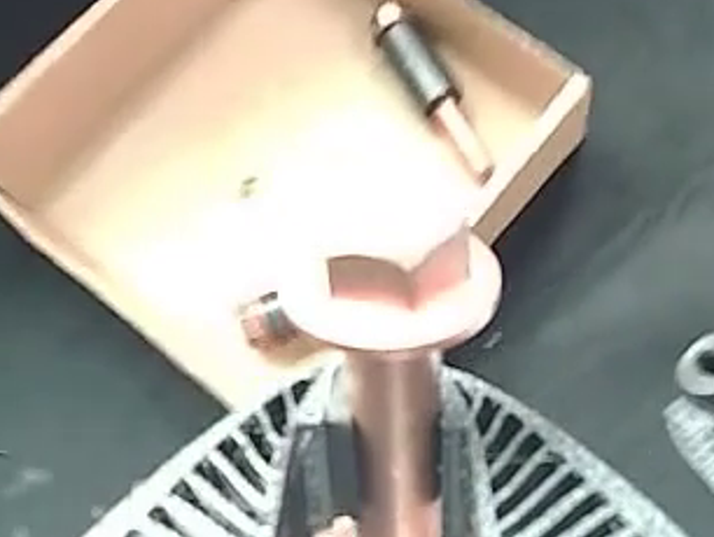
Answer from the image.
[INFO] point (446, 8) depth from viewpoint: 38.9cm.
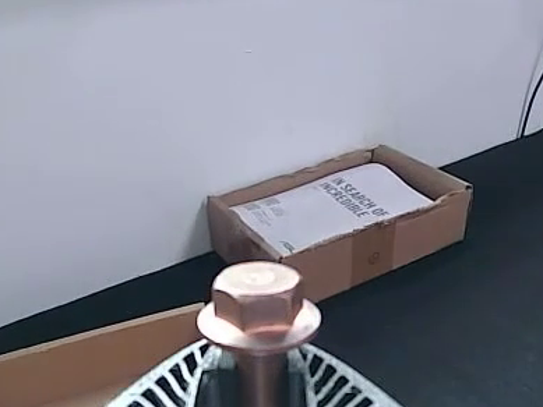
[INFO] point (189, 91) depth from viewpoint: 46.0cm.
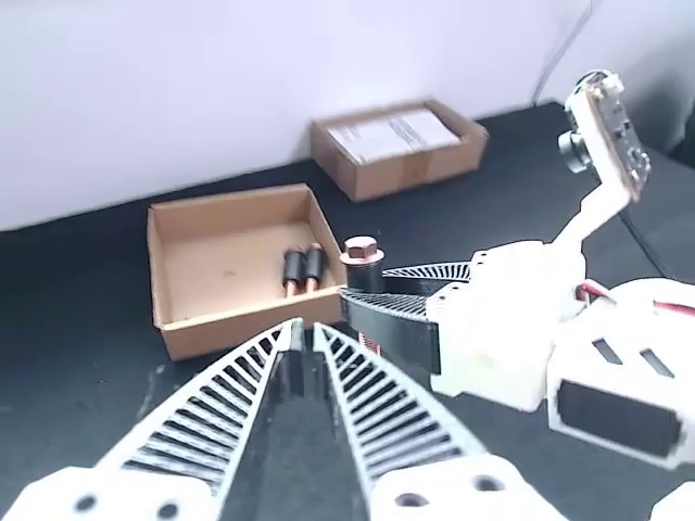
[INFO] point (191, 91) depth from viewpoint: 48.9cm.
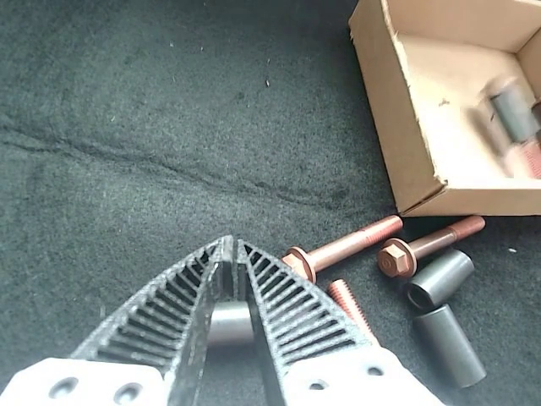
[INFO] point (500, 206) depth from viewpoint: 20.5cm.
